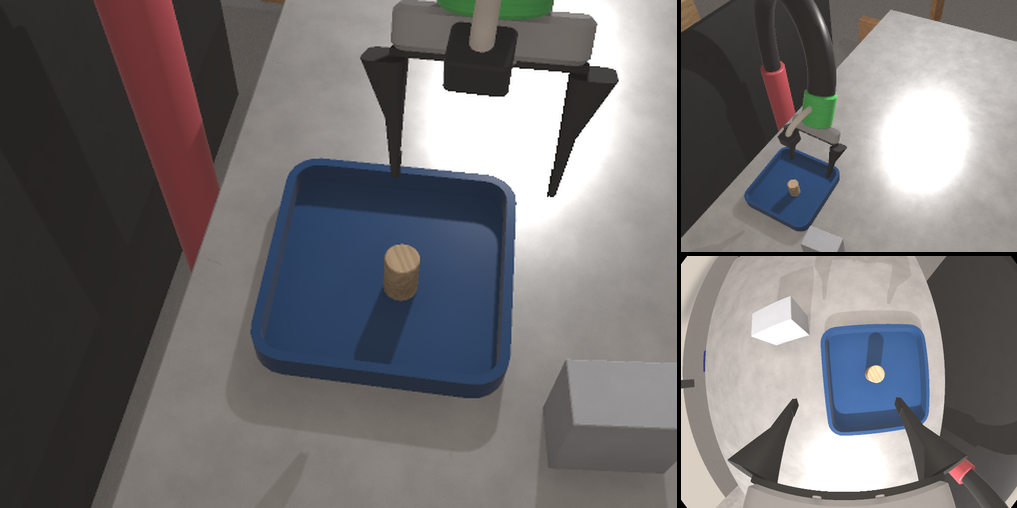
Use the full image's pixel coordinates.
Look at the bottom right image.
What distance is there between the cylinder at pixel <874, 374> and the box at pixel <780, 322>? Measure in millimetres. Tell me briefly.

It's about 167mm.

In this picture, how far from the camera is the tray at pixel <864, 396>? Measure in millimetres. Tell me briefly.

Roughly 243mm.

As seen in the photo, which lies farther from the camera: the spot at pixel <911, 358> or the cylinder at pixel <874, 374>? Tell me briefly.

the spot at pixel <911, 358>

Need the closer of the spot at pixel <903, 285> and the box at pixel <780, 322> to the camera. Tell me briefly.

That's the box at pixel <780, 322>.

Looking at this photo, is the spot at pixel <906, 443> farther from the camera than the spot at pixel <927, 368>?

Yes

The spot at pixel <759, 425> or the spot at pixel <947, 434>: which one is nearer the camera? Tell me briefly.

The closer one is the spot at pixel <759, 425>.

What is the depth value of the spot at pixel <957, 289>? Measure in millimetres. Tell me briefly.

352mm.

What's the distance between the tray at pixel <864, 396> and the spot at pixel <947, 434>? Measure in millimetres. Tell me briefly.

About 707mm, straight-line.

